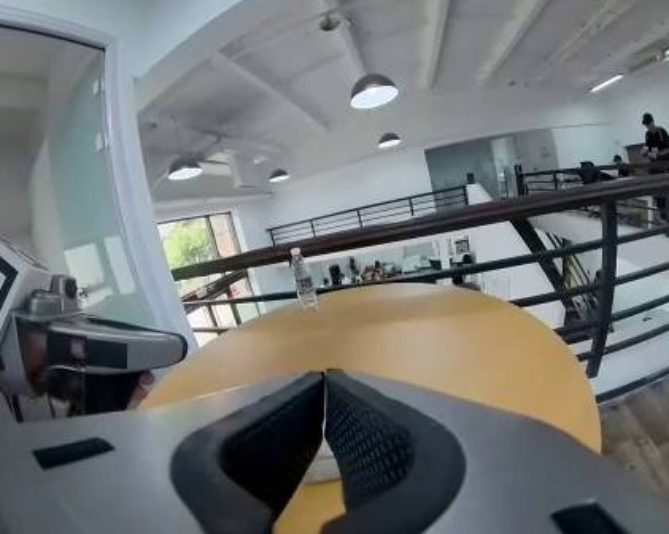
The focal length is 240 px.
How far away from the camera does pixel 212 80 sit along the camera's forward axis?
8.892 ft

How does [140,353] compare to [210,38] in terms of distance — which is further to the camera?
[210,38]

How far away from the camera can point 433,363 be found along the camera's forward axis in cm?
45.1

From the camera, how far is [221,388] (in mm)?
509

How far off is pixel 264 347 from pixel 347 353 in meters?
0.257

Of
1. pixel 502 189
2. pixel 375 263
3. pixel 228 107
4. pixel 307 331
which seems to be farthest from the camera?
pixel 375 263

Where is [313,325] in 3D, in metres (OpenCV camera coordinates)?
(-0.064, 0.182, 0.742)

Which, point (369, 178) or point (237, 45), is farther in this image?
point (369, 178)

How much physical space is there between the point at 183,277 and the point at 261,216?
239.07 inches

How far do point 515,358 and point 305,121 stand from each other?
587.7 cm

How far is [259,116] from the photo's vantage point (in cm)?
423.7

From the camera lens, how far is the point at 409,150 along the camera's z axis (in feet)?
17.957

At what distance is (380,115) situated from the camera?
17.234ft

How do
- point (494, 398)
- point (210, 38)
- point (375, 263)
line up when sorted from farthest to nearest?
point (375, 263) → point (210, 38) → point (494, 398)

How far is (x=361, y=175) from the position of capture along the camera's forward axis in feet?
19.408

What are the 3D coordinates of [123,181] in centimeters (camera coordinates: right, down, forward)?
(-103.6, -40.0, 89.9)

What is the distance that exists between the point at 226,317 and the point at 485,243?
598.7 centimetres

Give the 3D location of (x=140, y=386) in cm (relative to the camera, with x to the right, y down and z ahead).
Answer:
(-16.8, 10.8, 16.5)

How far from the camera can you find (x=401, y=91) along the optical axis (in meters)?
4.838

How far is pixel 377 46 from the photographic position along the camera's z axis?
308.4cm

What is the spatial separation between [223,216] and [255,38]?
4730 mm

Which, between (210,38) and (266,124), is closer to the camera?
(210,38)

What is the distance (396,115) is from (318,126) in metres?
1.964
